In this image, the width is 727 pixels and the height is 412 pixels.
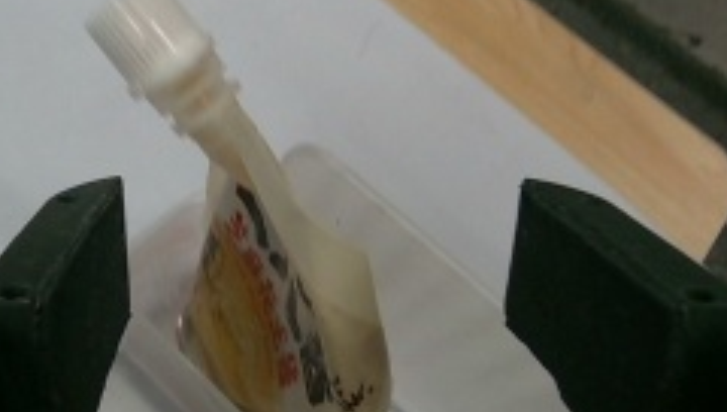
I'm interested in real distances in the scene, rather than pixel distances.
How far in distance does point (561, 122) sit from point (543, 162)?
50 millimetres

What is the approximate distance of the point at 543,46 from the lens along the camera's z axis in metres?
0.391

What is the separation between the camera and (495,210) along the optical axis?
0.313 meters

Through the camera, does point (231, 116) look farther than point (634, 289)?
Yes

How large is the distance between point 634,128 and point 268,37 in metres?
0.209

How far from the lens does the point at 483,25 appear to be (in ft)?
1.259

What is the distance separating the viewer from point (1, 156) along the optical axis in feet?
0.820

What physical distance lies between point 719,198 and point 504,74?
0.429 feet

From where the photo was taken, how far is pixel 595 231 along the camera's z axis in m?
0.088

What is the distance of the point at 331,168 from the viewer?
19.7cm

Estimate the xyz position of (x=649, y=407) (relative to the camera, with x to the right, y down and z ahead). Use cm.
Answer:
(3.1, 2.2, 7.8)

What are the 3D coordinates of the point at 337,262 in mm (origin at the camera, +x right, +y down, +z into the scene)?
(-5, 9, 112)

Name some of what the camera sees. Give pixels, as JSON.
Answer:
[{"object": "spouted pouch", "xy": [280, 310]}]

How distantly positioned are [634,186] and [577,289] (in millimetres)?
302

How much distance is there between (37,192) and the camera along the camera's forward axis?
249 millimetres

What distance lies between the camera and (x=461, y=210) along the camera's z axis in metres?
0.307

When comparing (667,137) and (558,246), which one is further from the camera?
(667,137)

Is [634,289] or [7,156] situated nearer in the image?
[634,289]
